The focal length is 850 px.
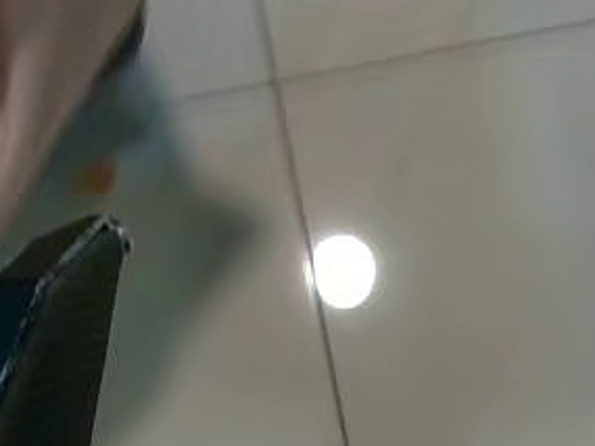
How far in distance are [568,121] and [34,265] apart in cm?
77.1

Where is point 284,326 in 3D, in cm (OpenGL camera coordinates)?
(-1.1, -9.3, -78.5)

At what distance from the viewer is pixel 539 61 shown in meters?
0.816

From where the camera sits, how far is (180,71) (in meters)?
0.848

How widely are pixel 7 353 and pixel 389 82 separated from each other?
0.756 meters

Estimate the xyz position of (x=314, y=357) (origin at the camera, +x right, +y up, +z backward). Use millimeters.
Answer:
(16, -120, -778)

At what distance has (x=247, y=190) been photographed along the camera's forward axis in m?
0.814

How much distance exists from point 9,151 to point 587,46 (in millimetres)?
616

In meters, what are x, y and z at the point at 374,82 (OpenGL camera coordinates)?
(0.075, 0.137, -0.814)

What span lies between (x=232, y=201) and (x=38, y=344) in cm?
73.5

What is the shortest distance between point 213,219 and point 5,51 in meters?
0.472

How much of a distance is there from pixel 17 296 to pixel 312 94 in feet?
2.453

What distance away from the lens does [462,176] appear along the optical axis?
0.793m

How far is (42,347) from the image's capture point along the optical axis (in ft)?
0.276

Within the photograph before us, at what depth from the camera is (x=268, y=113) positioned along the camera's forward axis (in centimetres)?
82.9

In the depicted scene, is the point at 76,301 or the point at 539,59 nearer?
the point at 76,301

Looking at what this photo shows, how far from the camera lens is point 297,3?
83.7 centimetres

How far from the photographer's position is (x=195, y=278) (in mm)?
805

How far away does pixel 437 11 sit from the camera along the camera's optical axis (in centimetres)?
82.0
